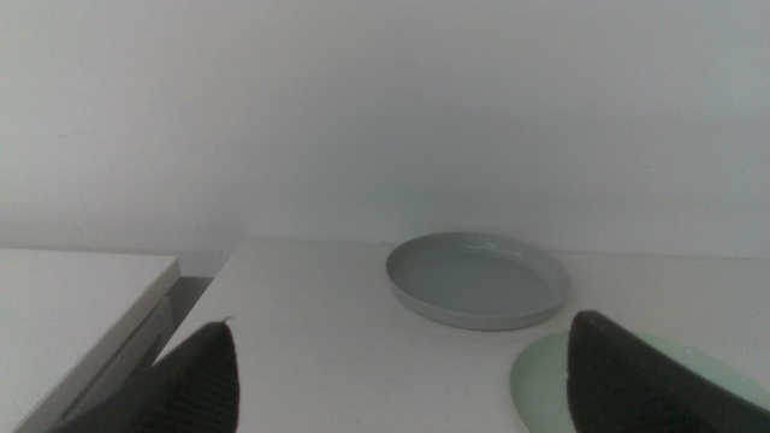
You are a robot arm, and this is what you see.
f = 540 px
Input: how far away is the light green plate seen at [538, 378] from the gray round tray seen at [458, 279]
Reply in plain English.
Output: The distance is about 17.0 cm.
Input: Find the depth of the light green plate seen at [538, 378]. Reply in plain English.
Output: It's 43.3 cm away.
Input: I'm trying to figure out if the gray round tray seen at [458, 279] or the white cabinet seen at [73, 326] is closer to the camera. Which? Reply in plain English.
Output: The white cabinet is closer.
